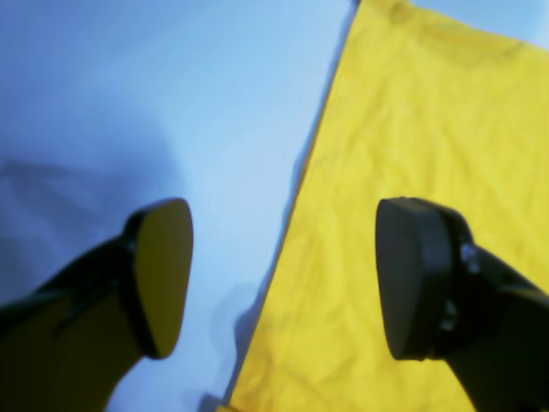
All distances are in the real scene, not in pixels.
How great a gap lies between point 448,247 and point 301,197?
163 millimetres

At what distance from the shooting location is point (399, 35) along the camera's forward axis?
268 millimetres

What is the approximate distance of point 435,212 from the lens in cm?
8.0

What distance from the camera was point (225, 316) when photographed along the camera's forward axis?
223 millimetres

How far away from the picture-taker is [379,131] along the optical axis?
250mm

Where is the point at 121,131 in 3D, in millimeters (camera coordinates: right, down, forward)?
(-98, -47, 248)

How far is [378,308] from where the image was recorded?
8.48 inches

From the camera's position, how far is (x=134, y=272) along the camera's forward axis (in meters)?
0.079

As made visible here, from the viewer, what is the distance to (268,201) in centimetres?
24.1

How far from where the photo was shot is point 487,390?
7.2cm

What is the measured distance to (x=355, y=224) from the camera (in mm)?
233

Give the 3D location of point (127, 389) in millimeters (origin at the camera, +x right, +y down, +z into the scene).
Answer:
(-85, 107, 216)

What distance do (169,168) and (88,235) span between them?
0.063m

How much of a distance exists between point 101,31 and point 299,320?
0.235 meters

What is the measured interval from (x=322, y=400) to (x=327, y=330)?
0.124ft

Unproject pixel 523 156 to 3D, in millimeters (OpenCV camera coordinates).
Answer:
(162, -32, 240)

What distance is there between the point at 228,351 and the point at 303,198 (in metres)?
0.102

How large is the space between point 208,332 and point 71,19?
0.769 ft
